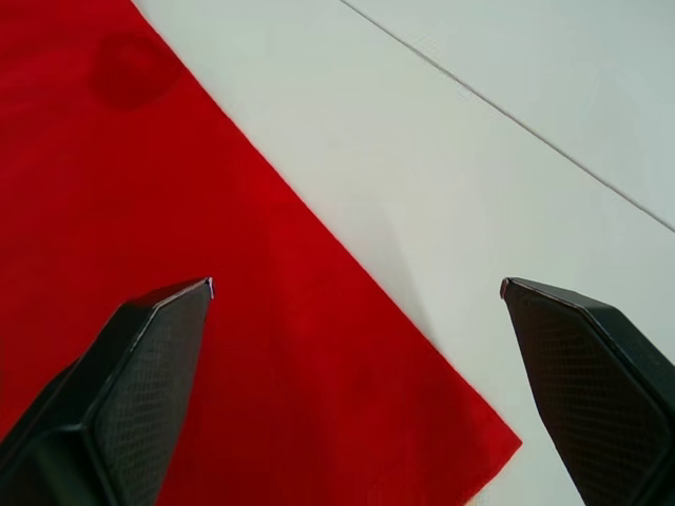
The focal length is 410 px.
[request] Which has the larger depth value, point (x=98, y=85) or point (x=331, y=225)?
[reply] point (x=98, y=85)
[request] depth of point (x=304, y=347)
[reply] around 0.121 m
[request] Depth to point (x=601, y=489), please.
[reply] around 0.065 m
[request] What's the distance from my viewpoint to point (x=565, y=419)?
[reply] around 0.073 m
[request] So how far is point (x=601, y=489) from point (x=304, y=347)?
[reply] around 0.077 m
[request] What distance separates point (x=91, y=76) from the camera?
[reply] around 0.181 m
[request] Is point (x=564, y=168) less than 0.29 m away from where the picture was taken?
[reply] yes
